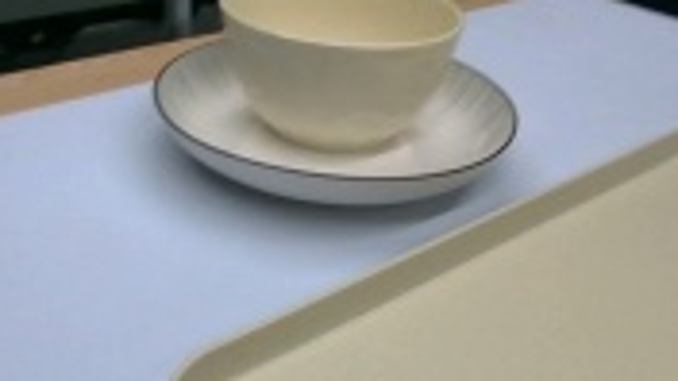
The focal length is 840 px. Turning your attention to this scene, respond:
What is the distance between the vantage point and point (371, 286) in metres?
0.317

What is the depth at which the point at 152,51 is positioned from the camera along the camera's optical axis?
59.7cm

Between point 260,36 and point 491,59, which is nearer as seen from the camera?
point 260,36

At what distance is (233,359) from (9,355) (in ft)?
0.252

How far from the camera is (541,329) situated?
0.320m

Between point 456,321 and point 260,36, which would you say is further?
point 260,36

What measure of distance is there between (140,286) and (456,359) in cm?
12.2

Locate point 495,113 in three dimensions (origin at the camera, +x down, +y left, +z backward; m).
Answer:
(-0.040, -0.080, -0.434)

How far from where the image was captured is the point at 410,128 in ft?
1.472

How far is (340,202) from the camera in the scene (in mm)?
361

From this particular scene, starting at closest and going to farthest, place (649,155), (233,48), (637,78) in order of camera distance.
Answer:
(233,48) < (649,155) < (637,78)

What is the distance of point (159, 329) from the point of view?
301 mm

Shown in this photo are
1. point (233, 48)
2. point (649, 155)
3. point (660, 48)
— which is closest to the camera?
point (233, 48)

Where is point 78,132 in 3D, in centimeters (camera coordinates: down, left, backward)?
(-3.0, 13.6, -43.1)

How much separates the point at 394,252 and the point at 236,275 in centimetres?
6.9

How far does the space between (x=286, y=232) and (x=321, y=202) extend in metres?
0.031

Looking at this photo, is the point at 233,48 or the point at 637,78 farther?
the point at 637,78

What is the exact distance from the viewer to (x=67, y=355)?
284 millimetres

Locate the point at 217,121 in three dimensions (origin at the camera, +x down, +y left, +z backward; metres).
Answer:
(-0.037, 0.064, -0.435)

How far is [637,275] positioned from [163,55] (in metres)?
0.364

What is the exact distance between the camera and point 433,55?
0.383 meters

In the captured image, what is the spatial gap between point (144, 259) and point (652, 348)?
19.8 cm

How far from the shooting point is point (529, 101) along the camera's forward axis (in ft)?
1.709
